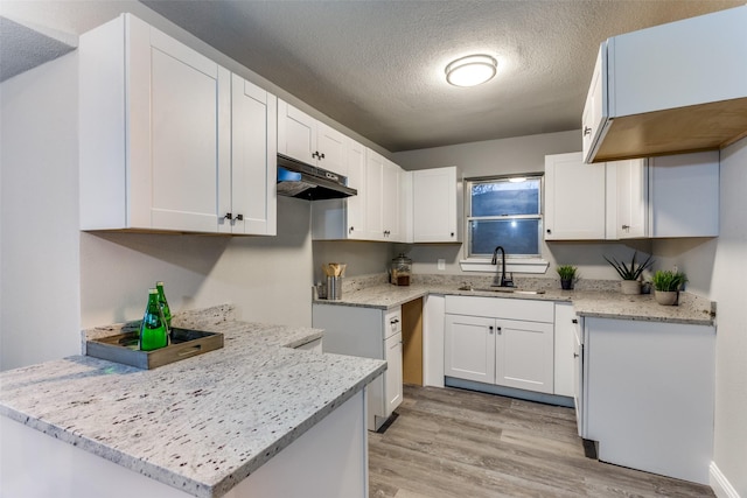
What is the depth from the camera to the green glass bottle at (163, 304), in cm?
143.3
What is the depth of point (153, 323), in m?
1.315
